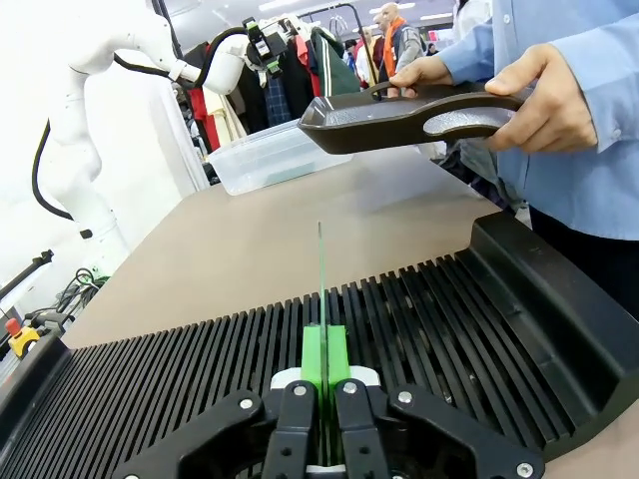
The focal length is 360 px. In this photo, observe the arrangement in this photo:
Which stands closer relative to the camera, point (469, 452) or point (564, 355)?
point (469, 452)

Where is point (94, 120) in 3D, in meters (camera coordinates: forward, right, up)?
(1.691, -1.295, 0.729)

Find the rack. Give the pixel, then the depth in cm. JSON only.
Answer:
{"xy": [419, 318], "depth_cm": 22.4}

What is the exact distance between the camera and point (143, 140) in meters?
1.771

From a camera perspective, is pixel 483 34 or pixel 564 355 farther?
pixel 483 34

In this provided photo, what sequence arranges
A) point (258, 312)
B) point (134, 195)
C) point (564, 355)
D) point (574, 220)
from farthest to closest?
point (134, 195) → point (574, 220) → point (258, 312) → point (564, 355)

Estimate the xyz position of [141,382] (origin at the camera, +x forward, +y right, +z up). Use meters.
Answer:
(0.238, -0.137, -0.104)

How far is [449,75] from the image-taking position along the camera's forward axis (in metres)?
0.534

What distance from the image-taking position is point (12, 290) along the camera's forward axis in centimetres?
90.1

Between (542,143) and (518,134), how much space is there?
0.083 ft

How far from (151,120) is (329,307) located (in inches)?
75.34

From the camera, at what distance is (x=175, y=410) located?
0.666 feet

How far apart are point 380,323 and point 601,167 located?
0.291 m

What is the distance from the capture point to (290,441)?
8.2 cm

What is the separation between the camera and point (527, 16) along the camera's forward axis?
0.321 m

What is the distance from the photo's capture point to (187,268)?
0.478 metres

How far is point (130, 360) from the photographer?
26.8 centimetres

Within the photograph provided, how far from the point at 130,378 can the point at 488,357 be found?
25.7 cm
